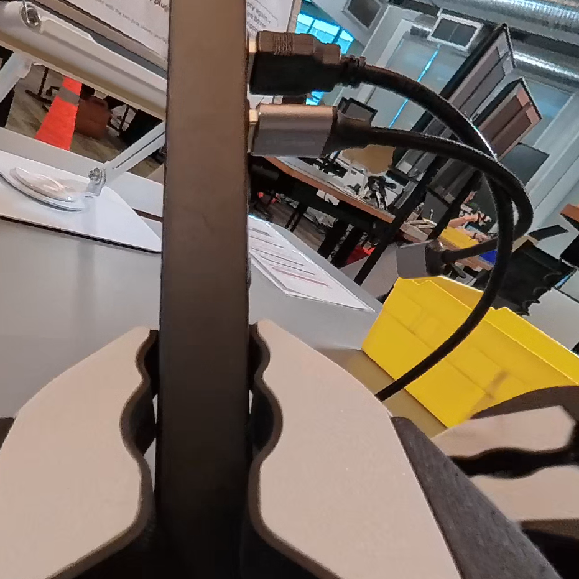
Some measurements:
nearer of point (186,84) and point (381,296) ... Point (186,84)
point (183,137) observed depth ... 12.8 cm
camera range to point (134,363) ... 10.3 cm
